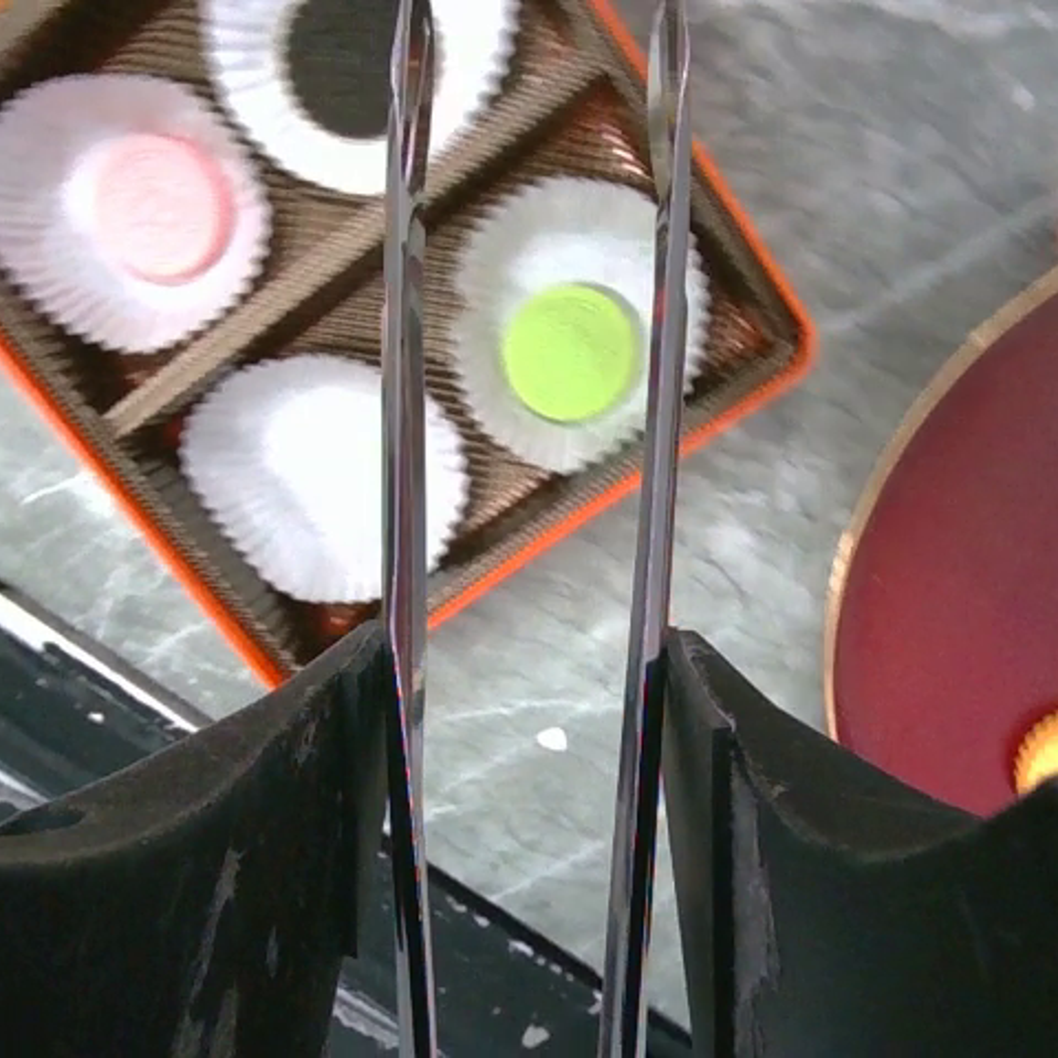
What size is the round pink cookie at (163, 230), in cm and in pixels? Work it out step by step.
Physical span ≈ 4.6 cm
Opposite edges: (163, 135), (163, 283)
Apparent span = 283 - 135 = 148 px
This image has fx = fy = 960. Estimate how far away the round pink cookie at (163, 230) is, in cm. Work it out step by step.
Distance from the camera = focal length * physical span / apparent span = 960 * 4.6 / 148 = 29.8 cm
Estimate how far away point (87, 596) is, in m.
0.36
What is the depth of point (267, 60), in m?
0.30
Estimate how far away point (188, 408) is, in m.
0.31
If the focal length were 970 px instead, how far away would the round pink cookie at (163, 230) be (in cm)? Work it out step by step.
Distance from the camera = focal length * physical span / apparent span = 970 * 4.6 / 148 = 30.1 cm
